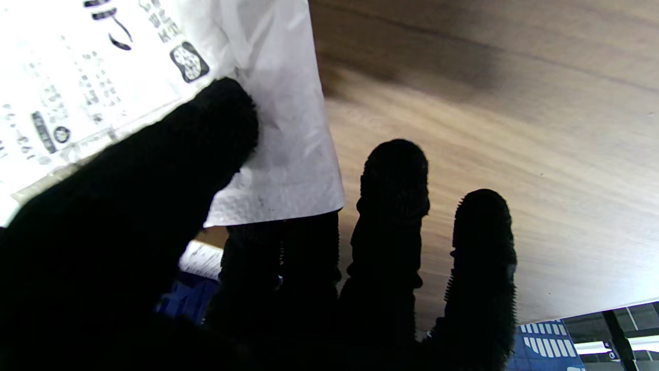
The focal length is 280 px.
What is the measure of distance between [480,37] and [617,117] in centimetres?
8.5

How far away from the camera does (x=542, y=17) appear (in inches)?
4.00

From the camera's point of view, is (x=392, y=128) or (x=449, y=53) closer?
(x=449, y=53)

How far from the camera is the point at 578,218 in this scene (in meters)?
0.198

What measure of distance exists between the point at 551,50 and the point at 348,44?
0.265 ft

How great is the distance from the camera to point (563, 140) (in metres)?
0.145

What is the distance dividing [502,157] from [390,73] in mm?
88

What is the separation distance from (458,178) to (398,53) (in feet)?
0.311

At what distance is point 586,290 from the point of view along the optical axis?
304 millimetres

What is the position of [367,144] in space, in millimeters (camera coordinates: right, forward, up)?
(30, 162, 26)

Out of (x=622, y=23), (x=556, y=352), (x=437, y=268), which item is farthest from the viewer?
(x=556, y=352)

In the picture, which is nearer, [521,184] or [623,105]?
[623,105]

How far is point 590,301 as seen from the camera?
1.076 ft

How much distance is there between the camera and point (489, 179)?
0.176 meters

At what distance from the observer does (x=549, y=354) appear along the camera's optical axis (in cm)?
56.0

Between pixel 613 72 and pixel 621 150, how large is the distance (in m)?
0.057

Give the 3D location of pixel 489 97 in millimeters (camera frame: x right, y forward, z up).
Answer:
(80, 130, 43)

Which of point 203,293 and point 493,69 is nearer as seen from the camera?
point 493,69

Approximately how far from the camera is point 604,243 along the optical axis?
0.729 feet

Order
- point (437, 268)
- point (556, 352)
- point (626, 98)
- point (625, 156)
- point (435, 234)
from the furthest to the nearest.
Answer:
point (556, 352)
point (437, 268)
point (435, 234)
point (625, 156)
point (626, 98)

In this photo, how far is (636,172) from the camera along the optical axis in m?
0.158

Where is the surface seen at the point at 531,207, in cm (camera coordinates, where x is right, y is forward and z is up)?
(15.0, 19.5, -1.3)
